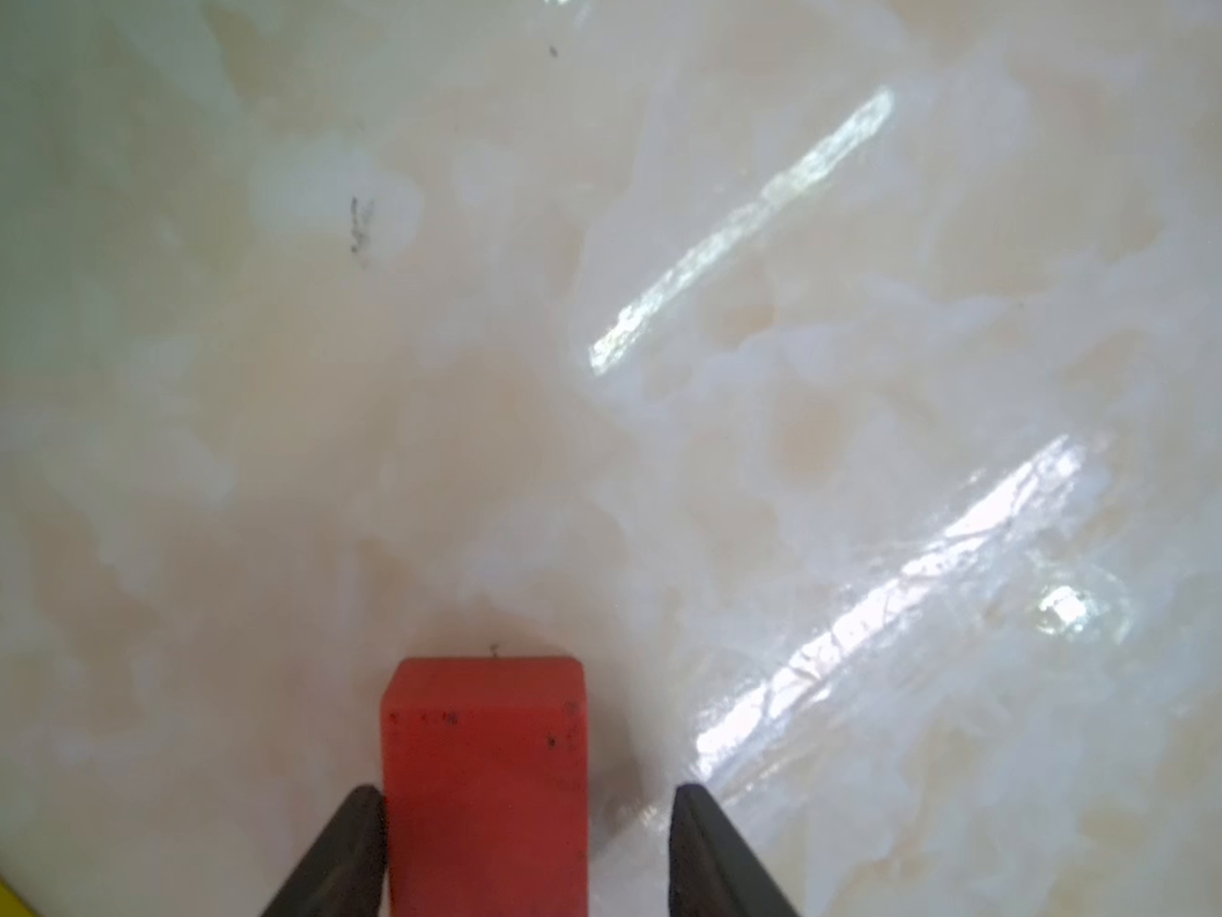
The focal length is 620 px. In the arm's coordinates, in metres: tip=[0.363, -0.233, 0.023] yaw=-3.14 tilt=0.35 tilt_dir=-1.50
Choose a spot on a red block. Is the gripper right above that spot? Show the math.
Red block: pixel (485, 721)
Going straight down, the gripper lands at: (534, 813)
Error right in the picture ≈ -0.006 m
Error up in the picture ≈ 0.018 m
Picture right, in the arm's axes = (cos(yaw), sin(yaw)) = (cos(-3.14), sin(-3.14)) = (-1.000, -0.002)
Picture up, in the arm's axes = (-sin(yaw), cos(yaw)) = (0.002, -1.000)
Move = error right · picture right + error up · picture up = -0.006 · (-1.000, -0.002) + 0.018 · (0.002, -1.000) = (0.006, -0.018) m
Goal = tip + move = (0.363, -0.233) + (0.006, -0.018) = (0.369, -0.251) m
Distance to move = √(0.006² + (-0.018)²) = 0.019 m
Lined up (within 0.02 m)? 0.019 < 0.02, so yes
